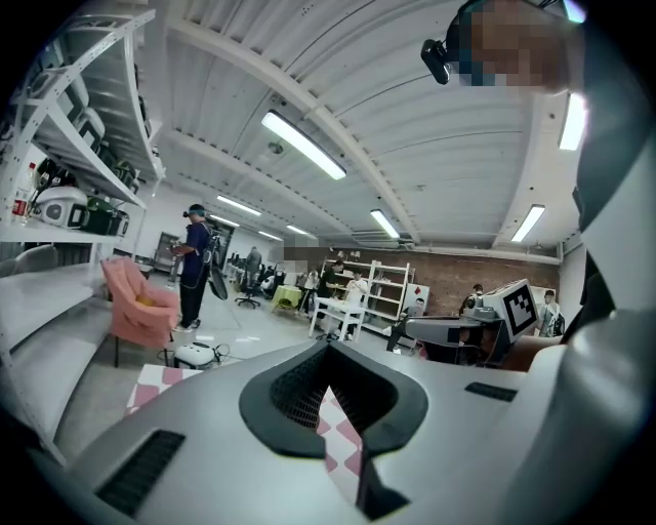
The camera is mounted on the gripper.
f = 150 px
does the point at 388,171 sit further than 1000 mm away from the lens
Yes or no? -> yes
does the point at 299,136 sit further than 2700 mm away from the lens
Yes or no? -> no
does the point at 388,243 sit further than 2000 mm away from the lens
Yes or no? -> yes
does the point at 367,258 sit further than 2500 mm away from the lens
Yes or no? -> yes
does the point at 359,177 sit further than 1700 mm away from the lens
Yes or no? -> yes
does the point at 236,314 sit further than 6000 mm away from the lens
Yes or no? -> no
